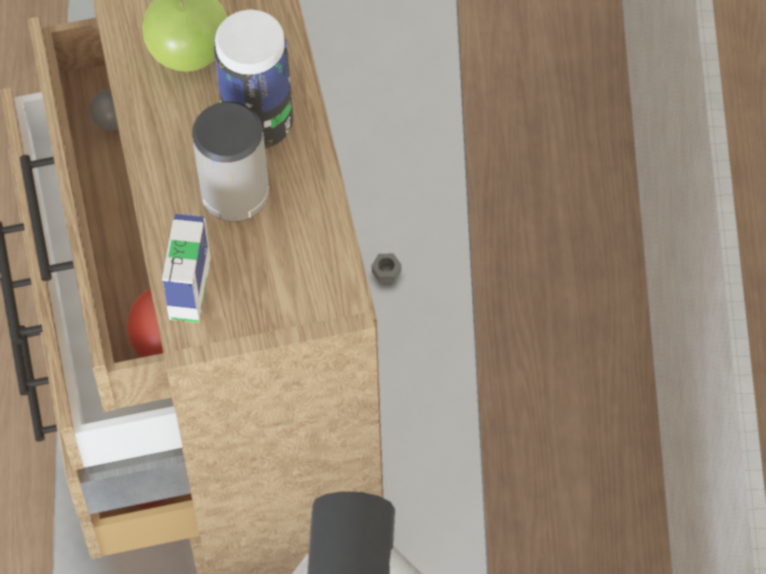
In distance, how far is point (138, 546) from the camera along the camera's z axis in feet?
9.602

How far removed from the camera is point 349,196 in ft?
10.797

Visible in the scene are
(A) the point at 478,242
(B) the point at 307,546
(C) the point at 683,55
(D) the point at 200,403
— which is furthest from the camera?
(A) the point at 478,242

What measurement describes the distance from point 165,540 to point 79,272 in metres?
0.468

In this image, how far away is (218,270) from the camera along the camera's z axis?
2.545 meters

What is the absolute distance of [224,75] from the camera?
98.33 inches

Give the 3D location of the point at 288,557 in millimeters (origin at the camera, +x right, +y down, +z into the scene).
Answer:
(-105, 303, 2972)

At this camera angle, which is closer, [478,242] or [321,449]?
[321,449]

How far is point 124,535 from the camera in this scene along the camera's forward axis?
9.485 ft

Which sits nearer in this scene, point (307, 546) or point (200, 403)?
point (200, 403)

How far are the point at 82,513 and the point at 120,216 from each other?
1.087 feet

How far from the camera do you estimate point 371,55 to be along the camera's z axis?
338.6 cm

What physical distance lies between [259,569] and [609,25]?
147.6 centimetres

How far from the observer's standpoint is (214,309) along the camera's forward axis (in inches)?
99.44

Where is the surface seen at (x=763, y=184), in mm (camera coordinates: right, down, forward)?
(578, -156, 4033)

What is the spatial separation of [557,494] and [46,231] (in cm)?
125.5

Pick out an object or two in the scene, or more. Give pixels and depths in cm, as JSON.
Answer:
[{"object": "nut", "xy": [383, 275], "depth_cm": 322.0}, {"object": "box", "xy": [186, 268], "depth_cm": 245.3}]

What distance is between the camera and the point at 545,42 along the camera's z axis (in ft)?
13.637
